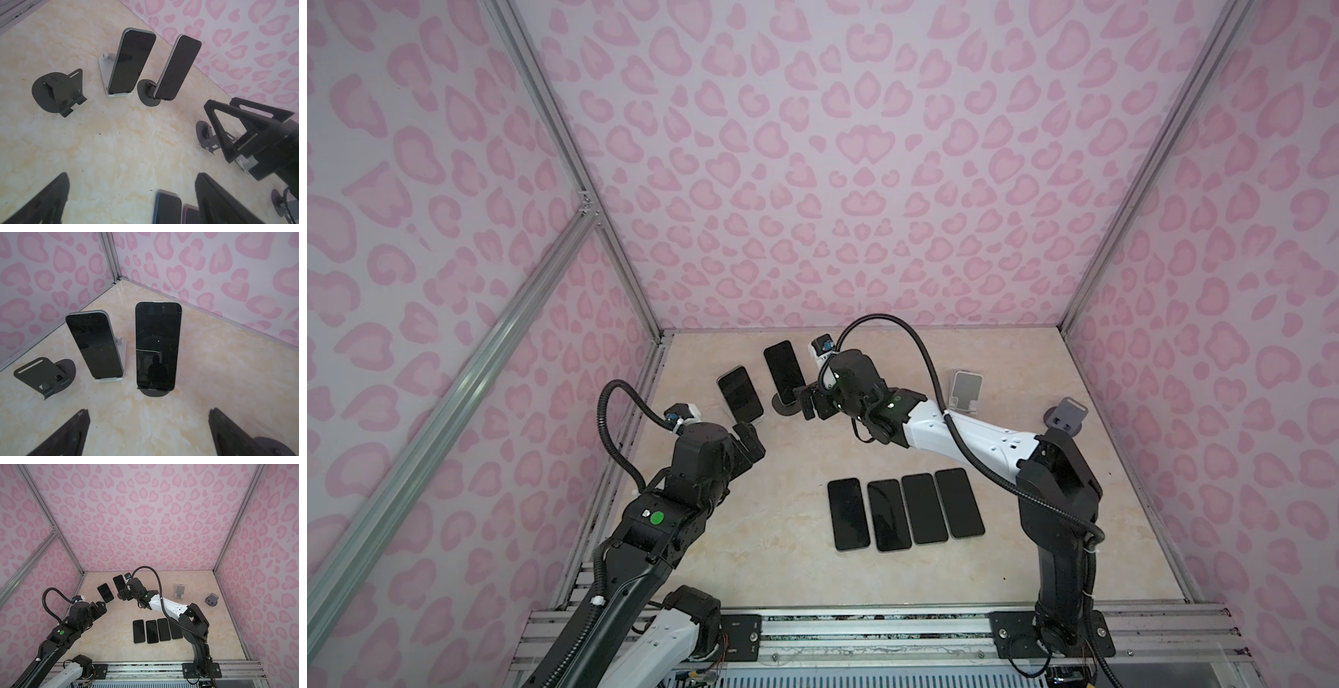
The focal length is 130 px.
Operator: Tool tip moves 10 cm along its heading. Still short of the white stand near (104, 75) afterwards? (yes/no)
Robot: yes
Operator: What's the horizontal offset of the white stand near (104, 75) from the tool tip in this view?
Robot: 6.6 cm to the left
